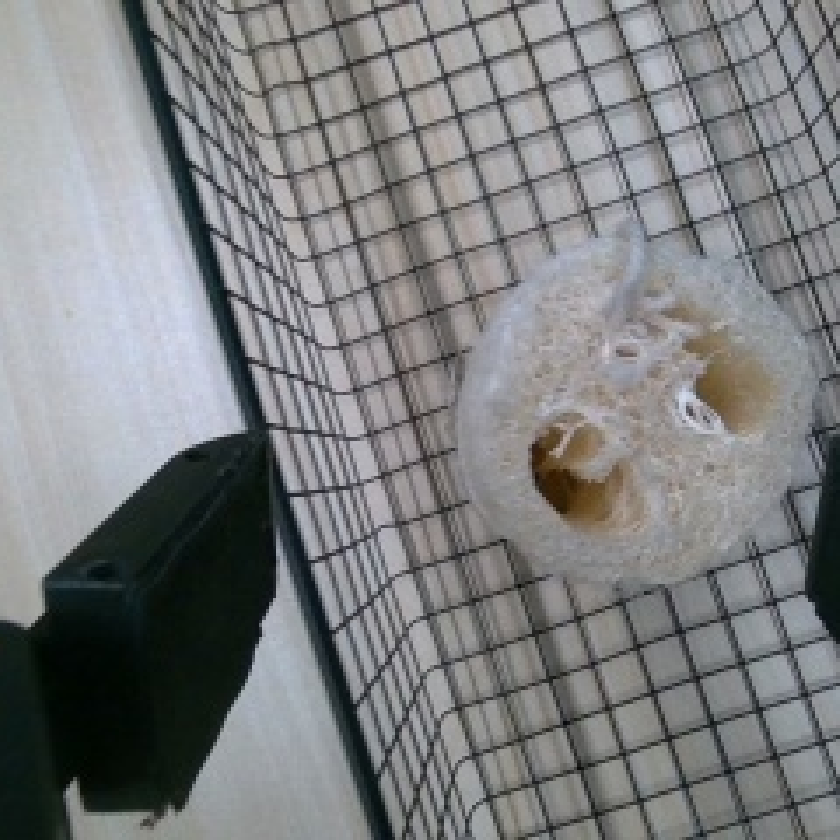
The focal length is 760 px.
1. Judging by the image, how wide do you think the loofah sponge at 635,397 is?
0.060 m
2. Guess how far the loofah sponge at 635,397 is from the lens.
0.129 m
